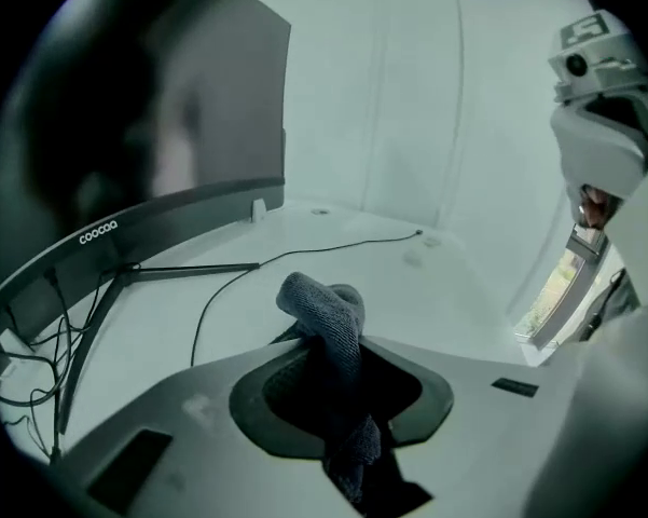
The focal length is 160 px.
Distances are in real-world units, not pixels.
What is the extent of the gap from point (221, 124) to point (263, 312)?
25.9 cm

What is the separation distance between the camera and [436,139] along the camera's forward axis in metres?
0.394

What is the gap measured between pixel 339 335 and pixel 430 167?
609 mm

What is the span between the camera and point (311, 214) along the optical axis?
507 mm

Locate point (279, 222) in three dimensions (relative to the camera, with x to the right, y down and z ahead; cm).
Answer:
(-11.9, -9.6, 42.4)

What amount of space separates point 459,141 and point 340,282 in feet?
1.991

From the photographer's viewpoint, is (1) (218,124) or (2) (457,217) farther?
(2) (457,217)

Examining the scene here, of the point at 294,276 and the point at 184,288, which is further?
the point at 184,288

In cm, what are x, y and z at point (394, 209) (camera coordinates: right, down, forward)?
(25.8, -18.3, 55.7)

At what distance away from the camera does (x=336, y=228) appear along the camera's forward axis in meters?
0.413

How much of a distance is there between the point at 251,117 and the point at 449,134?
57.9 cm

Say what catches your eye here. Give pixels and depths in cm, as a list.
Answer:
- cloth (321, 305): 10.1 cm

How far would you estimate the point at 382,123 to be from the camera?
0.443 m

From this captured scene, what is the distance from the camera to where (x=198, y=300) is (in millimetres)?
174

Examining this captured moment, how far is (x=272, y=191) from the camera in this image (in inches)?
17.30

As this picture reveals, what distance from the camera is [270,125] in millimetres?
242

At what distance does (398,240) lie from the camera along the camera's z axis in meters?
0.373

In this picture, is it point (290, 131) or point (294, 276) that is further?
point (290, 131)
